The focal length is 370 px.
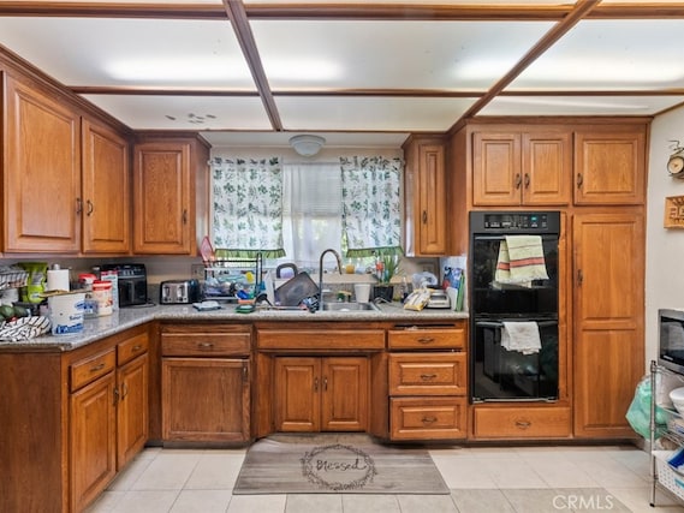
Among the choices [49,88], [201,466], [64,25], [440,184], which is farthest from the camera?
[440,184]

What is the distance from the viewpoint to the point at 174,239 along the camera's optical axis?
2.74 metres

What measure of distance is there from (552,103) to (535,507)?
225 centimetres

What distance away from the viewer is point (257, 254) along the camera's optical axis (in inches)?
123

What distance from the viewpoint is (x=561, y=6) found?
4.43 feet

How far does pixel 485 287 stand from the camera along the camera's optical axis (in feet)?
8.08

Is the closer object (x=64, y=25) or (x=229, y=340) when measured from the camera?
(x=64, y=25)

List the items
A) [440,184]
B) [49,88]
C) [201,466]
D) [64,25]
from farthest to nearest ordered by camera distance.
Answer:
1. [440,184]
2. [201,466]
3. [49,88]
4. [64,25]

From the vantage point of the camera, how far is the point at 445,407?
2431 millimetres

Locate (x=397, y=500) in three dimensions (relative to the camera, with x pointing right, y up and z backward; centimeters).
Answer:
(29, -130, -197)

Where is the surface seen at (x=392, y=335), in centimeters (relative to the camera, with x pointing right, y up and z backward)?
(33, -53, -245)

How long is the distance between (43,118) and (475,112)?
2450 mm

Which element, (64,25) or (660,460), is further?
(660,460)

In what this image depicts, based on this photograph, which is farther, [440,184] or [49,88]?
[440,184]

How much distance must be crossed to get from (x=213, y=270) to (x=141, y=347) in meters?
0.90

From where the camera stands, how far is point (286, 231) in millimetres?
3191

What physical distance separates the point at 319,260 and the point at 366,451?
4.97 feet

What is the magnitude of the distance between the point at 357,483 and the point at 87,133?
8.56 ft

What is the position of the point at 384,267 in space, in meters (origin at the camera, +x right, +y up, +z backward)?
(0.35, -0.09, -3.08)

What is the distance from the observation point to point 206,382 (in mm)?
2366

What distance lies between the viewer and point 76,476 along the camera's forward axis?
1.62 m

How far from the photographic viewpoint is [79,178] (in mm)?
2125

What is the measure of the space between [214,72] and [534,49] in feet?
4.81
